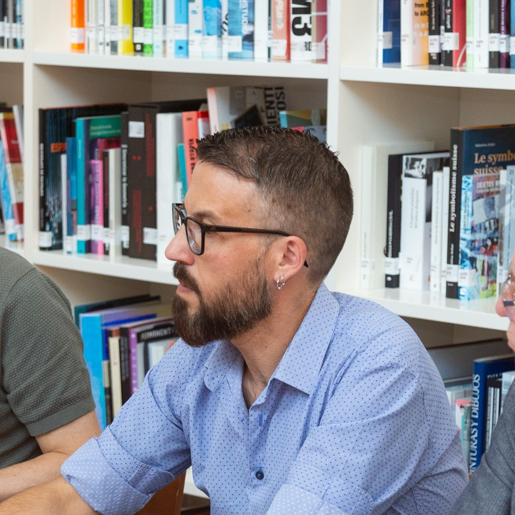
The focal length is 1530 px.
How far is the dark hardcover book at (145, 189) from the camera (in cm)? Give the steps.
Edge pixels: (169, 100), (123, 253)
Real size ≈ 33.4 cm
Size in the image = √((169 - 123)² + (253 - 100)²) = 160 px
Depth = focal length · real size / size in the image = 1530 · 33.4 / 160 = 319.4 cm
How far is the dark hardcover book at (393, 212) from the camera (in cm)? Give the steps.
Edge pixels: (395, 153), (391, 287)
Real size ≈ 24.9 cm
Size in the image = √((395 - 391)² + (287 - 153)²) = 134 px
Depth = focal length · real size / size in the image = 1530 · 24.9 / 134 = 284.3 cm
